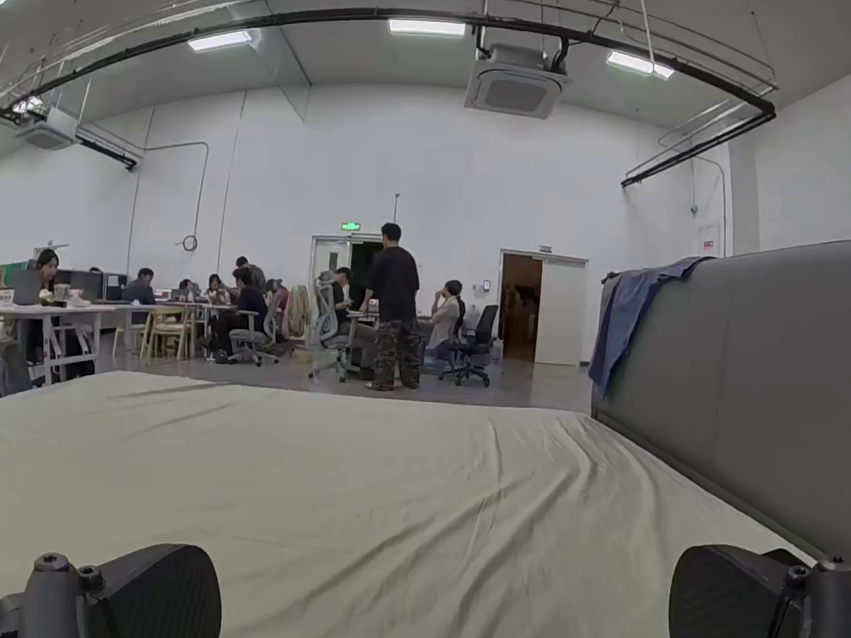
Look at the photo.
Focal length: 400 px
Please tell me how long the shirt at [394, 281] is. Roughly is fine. 75 cm
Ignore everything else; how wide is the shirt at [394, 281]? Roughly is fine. 51 cm
